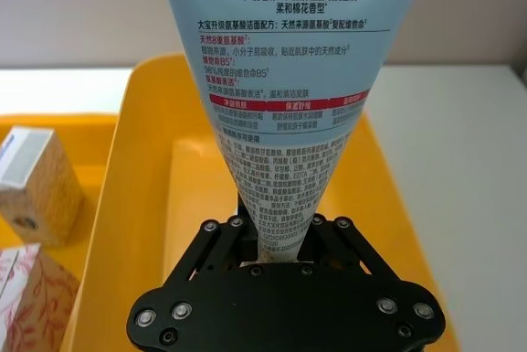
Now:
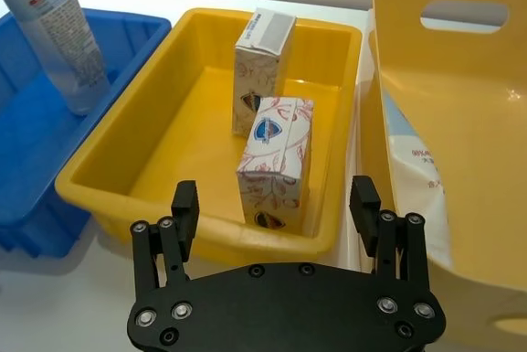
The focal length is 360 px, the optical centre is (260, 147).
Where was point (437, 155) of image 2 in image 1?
hidden
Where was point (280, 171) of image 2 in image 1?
out of view
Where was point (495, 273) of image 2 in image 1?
hidden
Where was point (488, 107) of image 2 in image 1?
hidden
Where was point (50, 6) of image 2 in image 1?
out of view
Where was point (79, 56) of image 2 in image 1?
out of view
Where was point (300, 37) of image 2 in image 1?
[86, 132]
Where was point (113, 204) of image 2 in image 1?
out of view
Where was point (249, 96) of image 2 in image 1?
[19, 219]
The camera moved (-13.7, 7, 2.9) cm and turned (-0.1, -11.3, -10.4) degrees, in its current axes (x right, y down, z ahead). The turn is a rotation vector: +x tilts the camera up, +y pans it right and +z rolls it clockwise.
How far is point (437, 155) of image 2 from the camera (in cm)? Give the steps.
Same point in image 1: hidden, so can't triangulate
Depth ≈ 33.2 cm
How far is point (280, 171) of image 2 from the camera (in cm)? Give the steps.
Same point in image 1: out of view, so can't triangulate
Depth ≈ 18.8 cm
